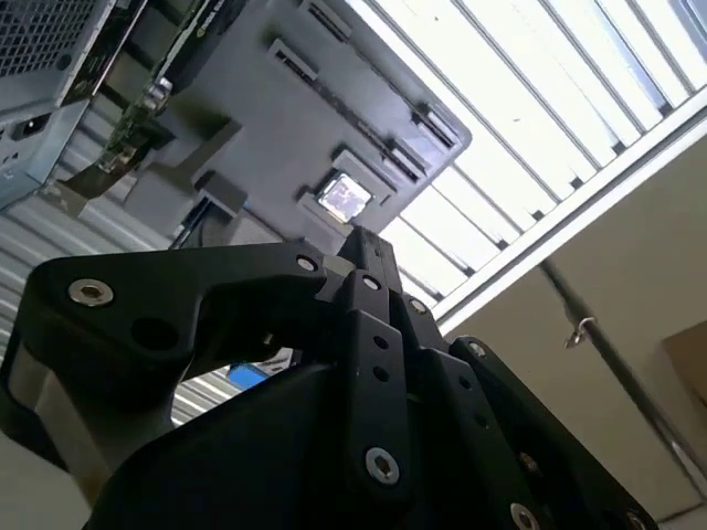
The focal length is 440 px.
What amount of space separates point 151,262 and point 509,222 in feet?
1.16

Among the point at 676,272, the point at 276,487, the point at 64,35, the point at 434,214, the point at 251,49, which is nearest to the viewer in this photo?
the point at 276,487

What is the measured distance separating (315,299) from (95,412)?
54 millimetres

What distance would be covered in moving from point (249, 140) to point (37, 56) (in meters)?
0.14

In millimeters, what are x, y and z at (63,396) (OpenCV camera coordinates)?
(-44, 20, 66)

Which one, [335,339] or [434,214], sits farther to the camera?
[434,214]

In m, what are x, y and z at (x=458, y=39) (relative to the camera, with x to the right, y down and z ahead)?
(0.076, -0.162, 0.311)

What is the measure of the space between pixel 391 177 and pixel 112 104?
0.744 feet

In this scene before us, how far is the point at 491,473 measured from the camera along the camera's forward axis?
68 millimetres

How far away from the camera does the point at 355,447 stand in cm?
6.3

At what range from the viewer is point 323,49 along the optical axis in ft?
1.01

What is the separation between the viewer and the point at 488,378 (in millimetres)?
104

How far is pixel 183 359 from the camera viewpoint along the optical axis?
6.9cm

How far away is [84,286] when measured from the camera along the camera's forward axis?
71 mm

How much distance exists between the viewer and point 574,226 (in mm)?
386

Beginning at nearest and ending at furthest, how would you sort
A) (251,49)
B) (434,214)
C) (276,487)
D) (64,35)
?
(276,487) < (64,35) < (251,49) < (434,214)

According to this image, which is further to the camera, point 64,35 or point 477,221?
point 477,221

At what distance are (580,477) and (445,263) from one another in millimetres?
334

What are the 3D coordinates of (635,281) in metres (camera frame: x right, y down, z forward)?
(0.770, 0.046, 1.178)

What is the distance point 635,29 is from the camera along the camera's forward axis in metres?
0.31

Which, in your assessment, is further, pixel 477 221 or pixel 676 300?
pixel 676 300

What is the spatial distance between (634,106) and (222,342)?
1.214ft

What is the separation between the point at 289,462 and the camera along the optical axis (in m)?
0.07
